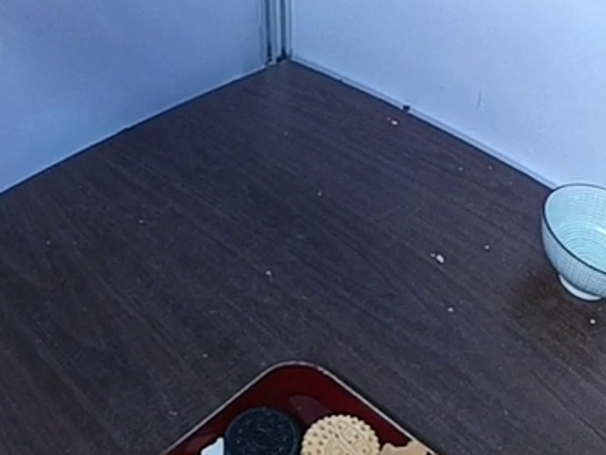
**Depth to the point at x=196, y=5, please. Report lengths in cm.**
65.9

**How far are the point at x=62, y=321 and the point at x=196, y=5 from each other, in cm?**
43.9

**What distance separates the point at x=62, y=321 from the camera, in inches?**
15.7

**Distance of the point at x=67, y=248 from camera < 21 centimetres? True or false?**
false

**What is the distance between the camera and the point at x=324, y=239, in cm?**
47.2

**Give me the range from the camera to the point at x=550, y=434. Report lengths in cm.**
33.6

